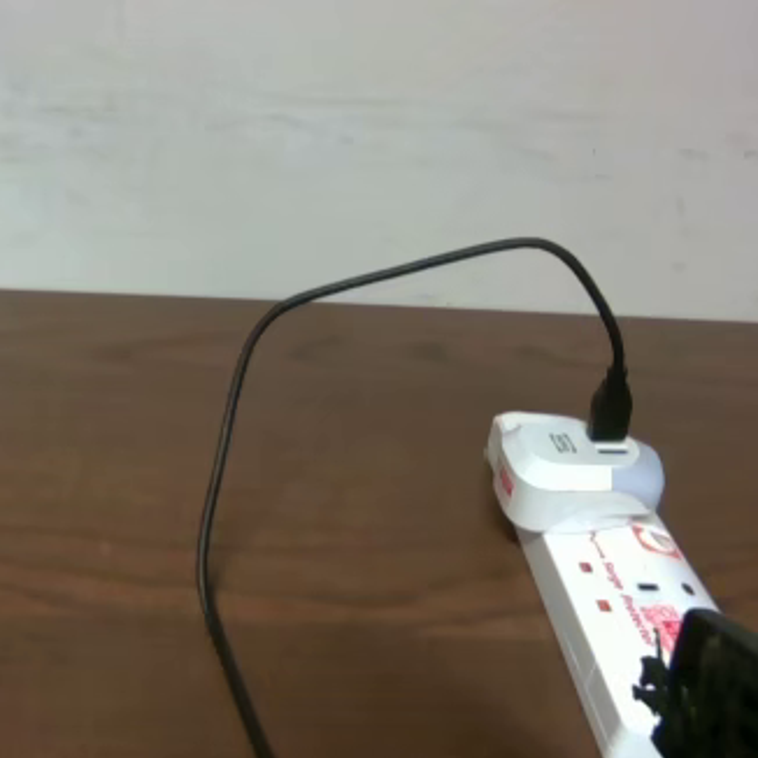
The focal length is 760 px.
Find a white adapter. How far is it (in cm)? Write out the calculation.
Position in the image: (575, 484)
Edges: (548, 611), (684, 556)
Span in the image = sqrt((684 - 548)**2 + (611 - 556)**2) = 147 px
Actual span ~ 6.6 cm
Depth = focal length * actual span / span in the image = 760 * 6.6 / 147 = 34.1 cm
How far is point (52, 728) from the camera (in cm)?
27.5
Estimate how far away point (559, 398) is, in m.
0.484
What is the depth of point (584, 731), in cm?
27.6
